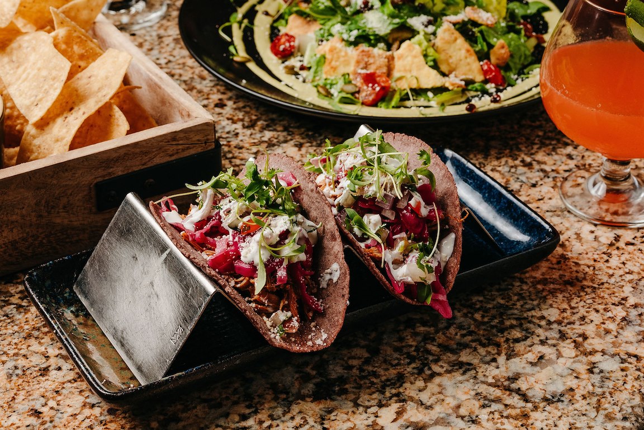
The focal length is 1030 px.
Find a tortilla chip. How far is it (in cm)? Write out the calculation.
Location: (74, 106)
Endpoints: (21, 161), (126, 52)
Span in pixels = √((126 − 21)² + (161 − 52)²) = 151 px
Actual span ≈ 10.6 cm
Depth = focal length × actual span / span in pixels = 1030 × 10.6 / 151 = 72.3 cm
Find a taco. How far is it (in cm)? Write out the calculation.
Location: (267, 249)
Endpoints: (211, 179), (337, 332)
Span in pixels = √((337 − 211)² + (332 − 179)²) = 198 px
Actual span ≈ 11.1 cm
Depth = focal length × actual span / span in pixels = 1030 × 11.1 / 198 = 57.7 cm
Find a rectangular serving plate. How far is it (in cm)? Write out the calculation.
Location: (237, 331)
Endpoints: (71, 354), (550, 226)
Span in pixels = √((550 − 71)² + (354 − 226)²) = 496 px
Actual span ≈ 29.4 cm
Depth = focal length × actual span / span in pixels = 1030 × 29.4 / 496 = 61.1 cm
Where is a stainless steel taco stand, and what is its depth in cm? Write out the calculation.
Location: (143, 291)
Endpoints: (125, 198), (162, 376)
Span in pixels = √((162 − 125)² + (376 − 198)²) = 182 px
Actual span ≈ 10.3 cm
Depth = focal length × actual span / span in pixels = 1030 × 10.3 / 182 = 58.3 cm
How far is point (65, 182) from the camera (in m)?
0.661
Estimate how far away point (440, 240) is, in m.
0.610
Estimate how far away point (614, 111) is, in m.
0.659
